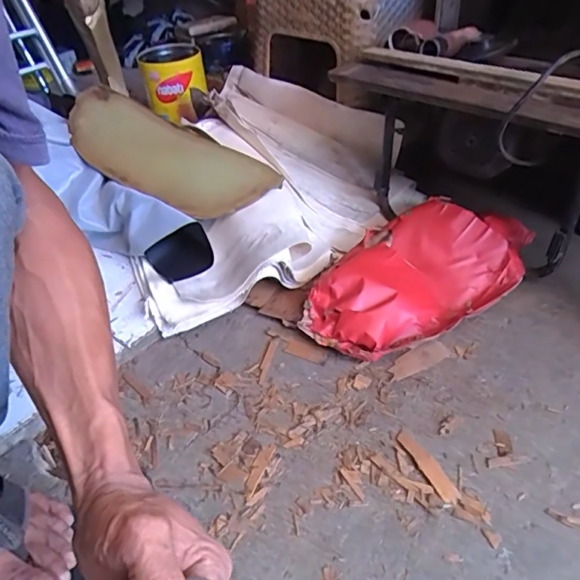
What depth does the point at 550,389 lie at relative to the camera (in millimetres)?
562

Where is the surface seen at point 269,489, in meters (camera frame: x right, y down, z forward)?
(-0.021, 0.202, 0.491)

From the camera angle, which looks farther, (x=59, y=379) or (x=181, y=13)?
(x=181, y=13)

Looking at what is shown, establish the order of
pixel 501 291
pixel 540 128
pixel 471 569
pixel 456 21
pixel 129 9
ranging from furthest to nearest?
pixel 129 9, pixel 456 21, pixel 501 291, pixel 540 128, pixel 471 569

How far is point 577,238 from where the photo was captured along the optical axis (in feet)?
2.579

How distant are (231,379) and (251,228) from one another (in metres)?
0.218

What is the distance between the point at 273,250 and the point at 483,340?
0.973ft

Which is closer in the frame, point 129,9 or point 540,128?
point 540,128

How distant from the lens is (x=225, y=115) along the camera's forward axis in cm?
88.9

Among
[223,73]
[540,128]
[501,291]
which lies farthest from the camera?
[223,73]

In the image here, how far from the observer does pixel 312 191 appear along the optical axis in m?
0.863

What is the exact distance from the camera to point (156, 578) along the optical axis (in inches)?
9.15

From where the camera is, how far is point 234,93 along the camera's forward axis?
1028mm

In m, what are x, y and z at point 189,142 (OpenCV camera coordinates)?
(-0.166, -0.243, 0.804)

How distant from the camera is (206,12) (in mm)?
1324

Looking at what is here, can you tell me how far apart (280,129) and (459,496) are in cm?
72.2

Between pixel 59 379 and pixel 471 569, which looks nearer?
pixel 59 379

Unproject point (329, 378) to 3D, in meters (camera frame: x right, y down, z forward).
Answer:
(0.048, 0.108, 0.596)

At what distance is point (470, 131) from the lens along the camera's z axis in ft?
2.037

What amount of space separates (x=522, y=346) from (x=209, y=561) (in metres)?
0.491

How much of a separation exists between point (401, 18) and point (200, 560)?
32.56 inches

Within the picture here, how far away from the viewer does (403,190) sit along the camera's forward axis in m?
0.867

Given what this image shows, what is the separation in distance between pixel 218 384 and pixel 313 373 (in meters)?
0.118
